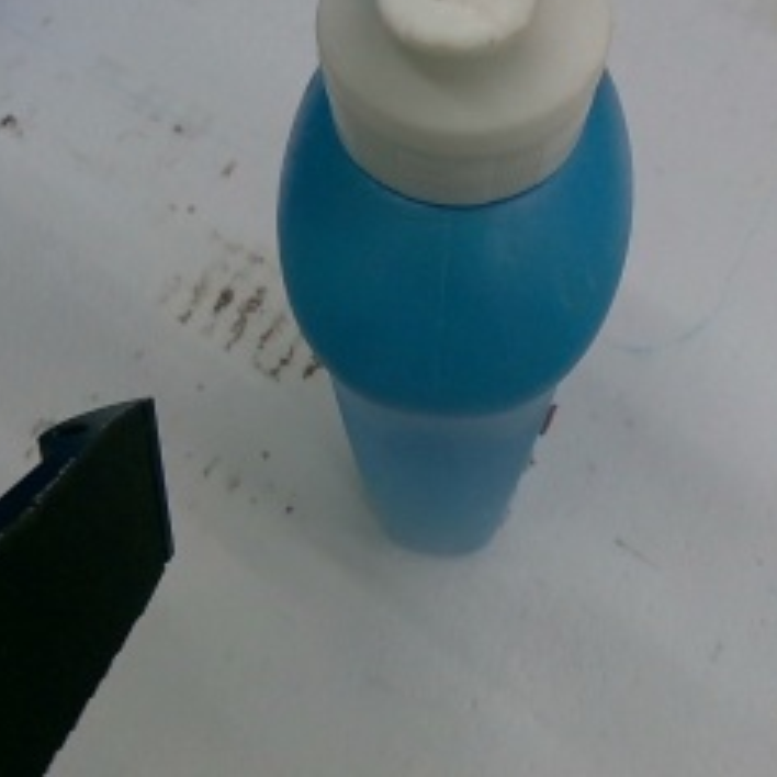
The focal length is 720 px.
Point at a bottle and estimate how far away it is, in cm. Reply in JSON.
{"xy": [455, 186], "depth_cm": 8.2}
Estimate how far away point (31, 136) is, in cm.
30.8
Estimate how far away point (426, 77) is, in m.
0.069
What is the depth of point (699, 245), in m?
0.284
